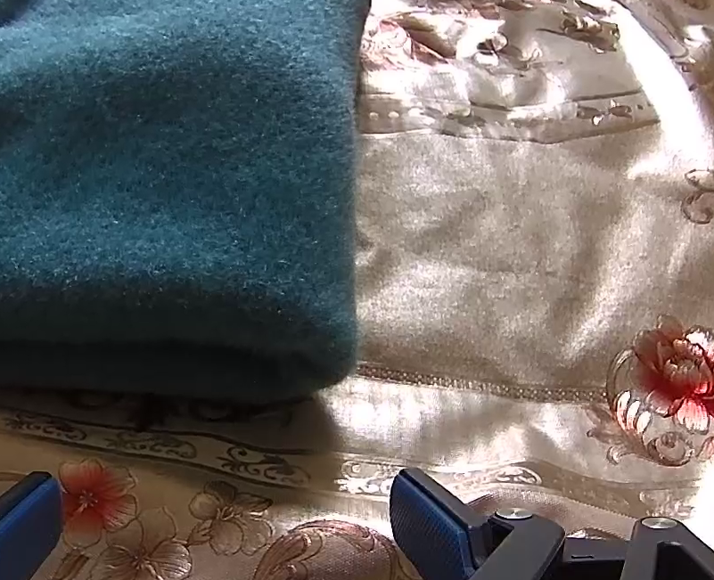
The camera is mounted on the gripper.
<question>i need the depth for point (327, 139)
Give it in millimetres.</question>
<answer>Roughly 231 millimetres from the viewpoint.</answer>
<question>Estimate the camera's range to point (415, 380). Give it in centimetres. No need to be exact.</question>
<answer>24 centimetres, roughly.</answer>
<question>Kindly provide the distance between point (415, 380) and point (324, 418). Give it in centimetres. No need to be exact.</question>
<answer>Estimated: 4 centimetres.</answer>
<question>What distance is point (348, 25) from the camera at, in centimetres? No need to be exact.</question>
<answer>It's about 30 centimetres away.</answer>
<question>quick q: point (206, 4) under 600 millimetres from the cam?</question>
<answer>Yes.</answer>
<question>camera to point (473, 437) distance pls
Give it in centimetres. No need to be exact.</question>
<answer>About 23 centimetres from the camera.</answer>
